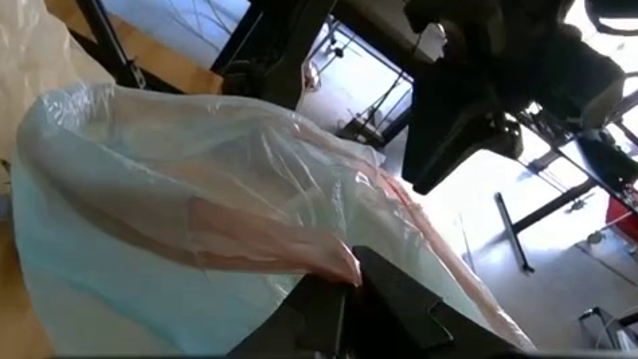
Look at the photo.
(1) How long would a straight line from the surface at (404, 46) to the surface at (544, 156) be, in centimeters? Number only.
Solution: 343.0
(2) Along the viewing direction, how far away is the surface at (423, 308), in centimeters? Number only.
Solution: 7.1
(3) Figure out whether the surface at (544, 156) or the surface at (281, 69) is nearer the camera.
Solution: surface at (281, 69)
